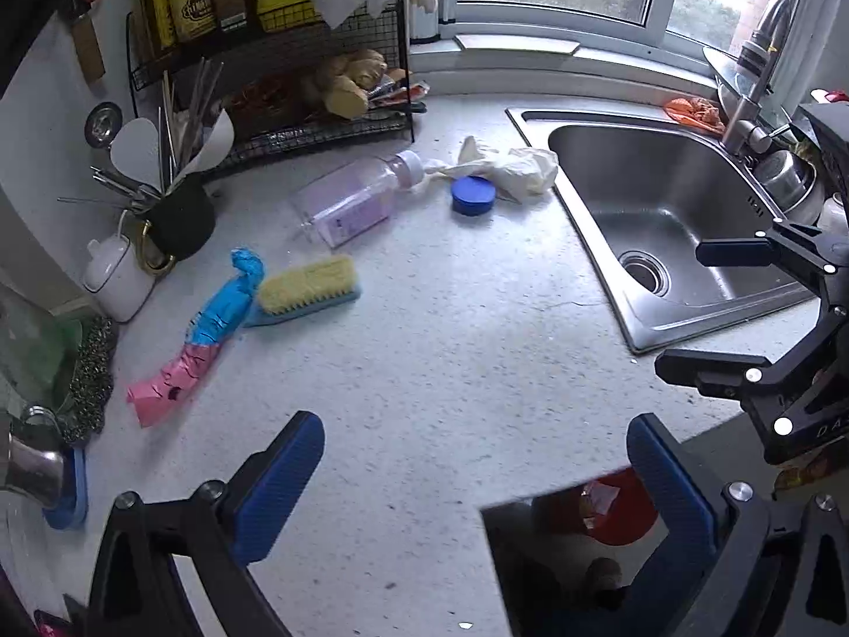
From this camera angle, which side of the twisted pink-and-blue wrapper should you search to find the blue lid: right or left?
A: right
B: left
A
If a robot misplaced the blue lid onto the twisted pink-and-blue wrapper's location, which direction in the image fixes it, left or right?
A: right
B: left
A
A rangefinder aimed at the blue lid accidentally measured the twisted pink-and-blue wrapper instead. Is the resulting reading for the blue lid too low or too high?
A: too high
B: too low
B
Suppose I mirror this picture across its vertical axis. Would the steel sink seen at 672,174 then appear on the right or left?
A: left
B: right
A
